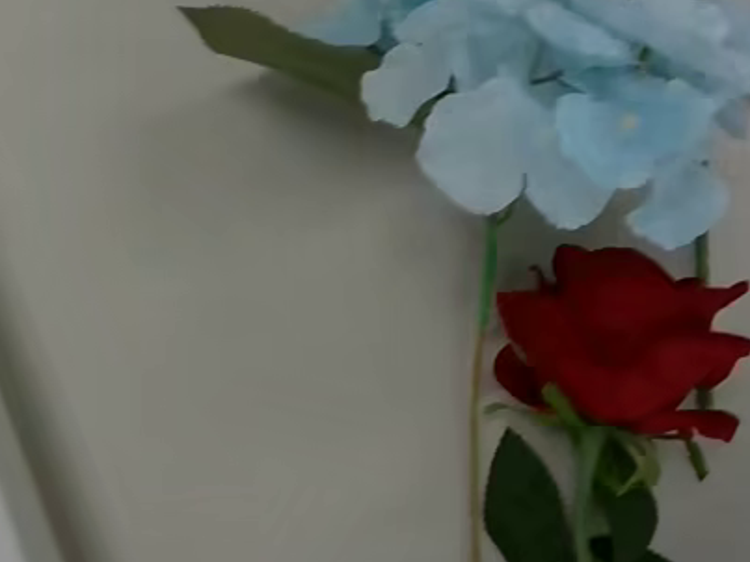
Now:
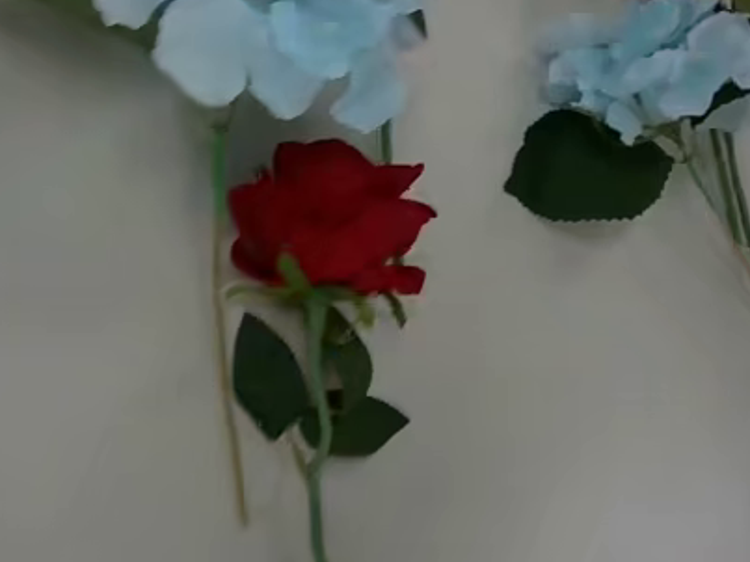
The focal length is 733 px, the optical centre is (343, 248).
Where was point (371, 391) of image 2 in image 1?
[653, 545]
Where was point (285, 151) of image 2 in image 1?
[566, 258]
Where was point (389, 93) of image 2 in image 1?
[707, 202]
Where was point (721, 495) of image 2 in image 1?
out of view
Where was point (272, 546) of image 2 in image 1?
out of view
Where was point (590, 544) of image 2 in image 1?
out of view
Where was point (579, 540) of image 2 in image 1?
out of view
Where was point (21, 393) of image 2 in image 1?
[259, 488]
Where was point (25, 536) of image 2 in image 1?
out of view
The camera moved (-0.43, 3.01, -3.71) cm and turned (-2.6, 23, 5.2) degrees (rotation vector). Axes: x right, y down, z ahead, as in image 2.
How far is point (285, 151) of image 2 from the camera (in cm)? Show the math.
Match in image 1: (566, 258)
Lens distortion: small
Without the rotation = (566, 258) rotated by (2.6, -23, -5.2) degrees = (264, 218)
Disparity in y = 218 - 151 = 67 px
Pixels from centre = 218 - 248 = -30 px
Depth = (focal length * move down - pixels from centre * move ahead) / disparity = (733 * 3.01 - (-30) * (-3.71)) / 67 = (2206.33 - 111.3) / 67 = 2095.03 / 67 = 31.3 cm
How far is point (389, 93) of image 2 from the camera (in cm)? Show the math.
Match in image 1: (707, 202)
Lens distortion: small
Without the rotation = (707, 202) rotated by (2.6, -23, -5.2) degrees = (381, 158)
Disparity in y = 158 - 93 = 65 px
Pixels from centre = 158 - 248 = -90 px
Depth = (focal length * move down - pixels from centre * move ahead) / disparity = (733 * 3.01 - (-90) * (-3.71)) / 65 = (2206.33 - 333.9) / 65 = 1872.43 / 65 = 28.8 cm
